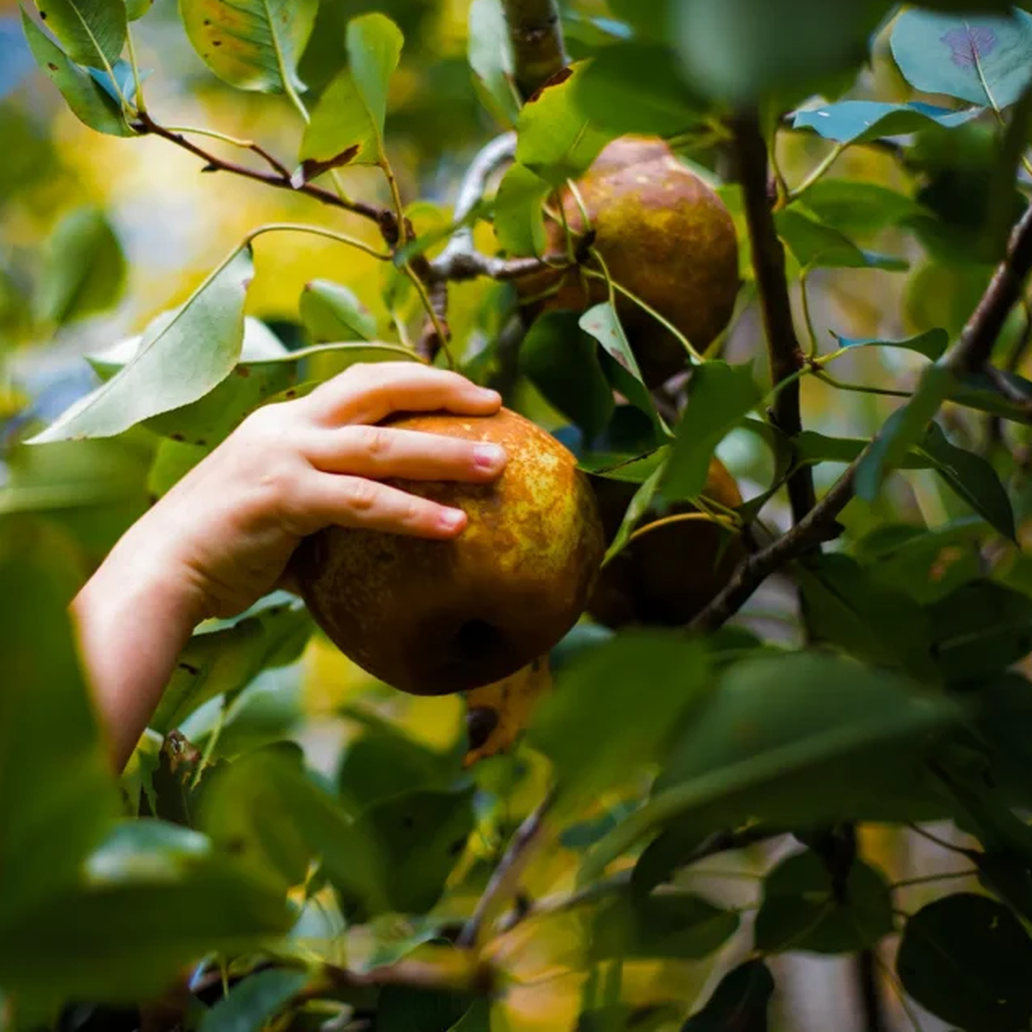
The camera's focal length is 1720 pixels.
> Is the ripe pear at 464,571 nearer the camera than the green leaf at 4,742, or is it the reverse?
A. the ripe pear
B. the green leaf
B
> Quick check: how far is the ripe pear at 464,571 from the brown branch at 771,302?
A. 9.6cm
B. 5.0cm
A
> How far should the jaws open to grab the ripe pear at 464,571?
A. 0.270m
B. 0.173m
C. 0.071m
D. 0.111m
C
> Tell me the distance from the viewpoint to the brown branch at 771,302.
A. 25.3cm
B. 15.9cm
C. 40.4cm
C
